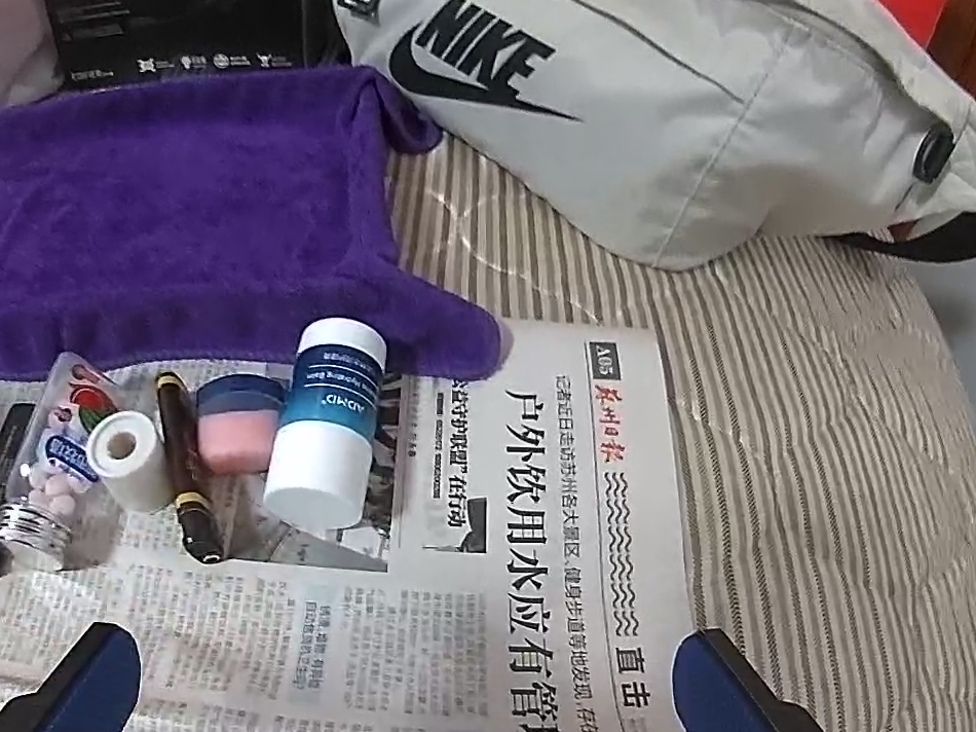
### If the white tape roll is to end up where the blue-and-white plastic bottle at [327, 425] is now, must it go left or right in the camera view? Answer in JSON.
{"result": "right"}

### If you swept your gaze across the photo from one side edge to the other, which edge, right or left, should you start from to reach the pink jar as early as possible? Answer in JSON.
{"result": "left"}

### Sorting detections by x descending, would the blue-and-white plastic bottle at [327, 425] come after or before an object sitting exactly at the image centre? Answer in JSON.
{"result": "after"}

